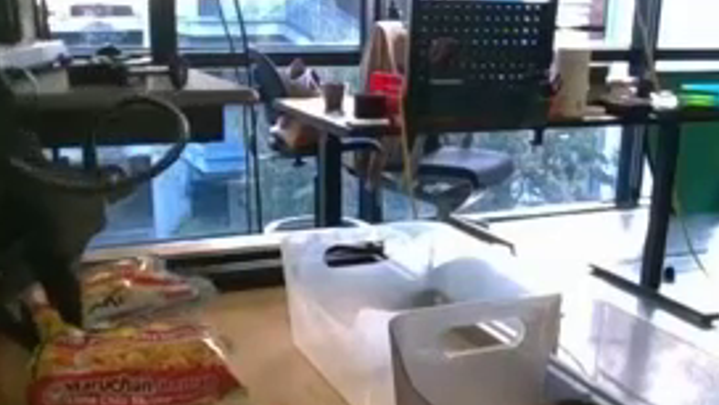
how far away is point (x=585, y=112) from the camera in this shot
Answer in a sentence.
I'd say 286.0 cm.

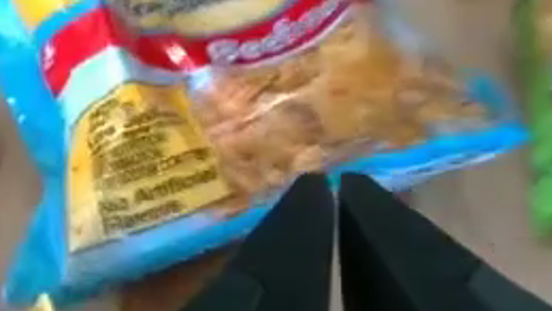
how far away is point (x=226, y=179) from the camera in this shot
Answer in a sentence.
I'd say 16.7 cm.

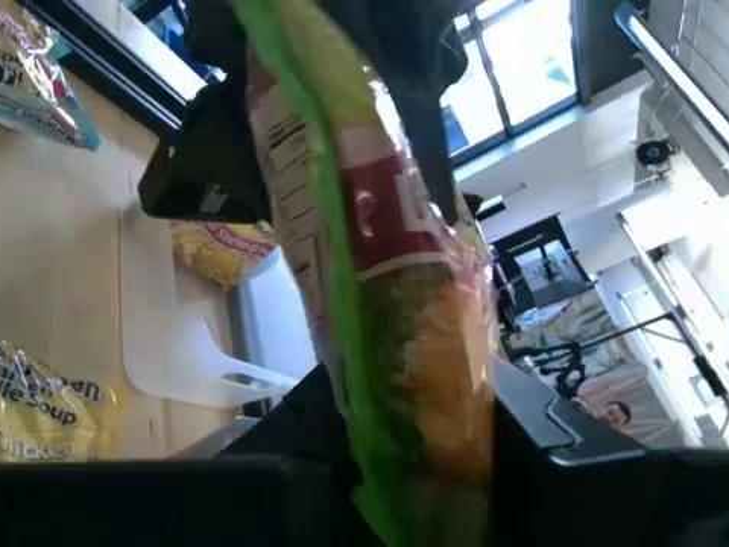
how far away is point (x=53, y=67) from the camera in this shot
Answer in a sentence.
I'd say 37.9 cm.

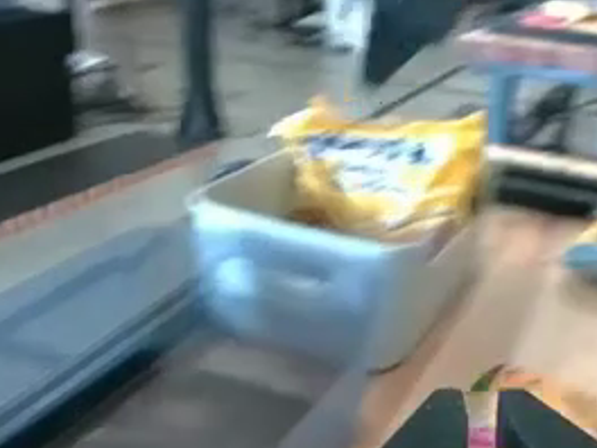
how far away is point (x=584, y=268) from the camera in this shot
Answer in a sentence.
I'd say 51.0 cm.

